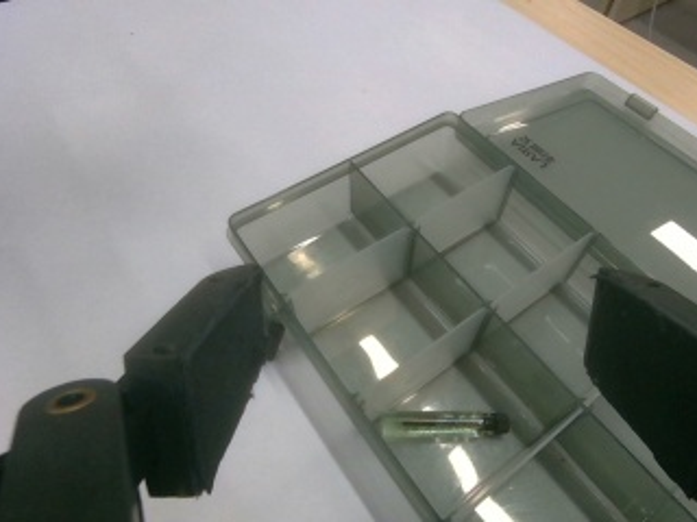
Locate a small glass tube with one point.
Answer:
[443, 425]

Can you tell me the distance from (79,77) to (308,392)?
10.64 inches

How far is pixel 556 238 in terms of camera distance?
9.29 inches

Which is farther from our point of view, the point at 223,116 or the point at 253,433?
the point at 223,116

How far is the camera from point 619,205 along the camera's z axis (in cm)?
25.4

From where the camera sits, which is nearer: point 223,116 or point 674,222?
point 674,222

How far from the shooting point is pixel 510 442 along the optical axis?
189 millimetres

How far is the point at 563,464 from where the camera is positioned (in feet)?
0.599

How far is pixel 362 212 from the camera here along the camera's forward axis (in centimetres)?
23.9

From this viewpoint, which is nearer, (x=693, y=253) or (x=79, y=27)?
(x=693, y=253)

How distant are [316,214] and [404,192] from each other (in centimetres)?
5.8

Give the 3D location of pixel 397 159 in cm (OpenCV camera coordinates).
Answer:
(2.5, -5.2, 24.1)

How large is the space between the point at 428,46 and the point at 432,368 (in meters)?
0.254

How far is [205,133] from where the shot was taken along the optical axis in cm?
29.6

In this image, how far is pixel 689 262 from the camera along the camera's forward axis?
0.233 metres

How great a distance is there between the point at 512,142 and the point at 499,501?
7.45 inches

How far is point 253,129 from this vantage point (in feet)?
0.975

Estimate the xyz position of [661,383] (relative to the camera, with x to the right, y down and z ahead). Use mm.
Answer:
(51, 20, 74)
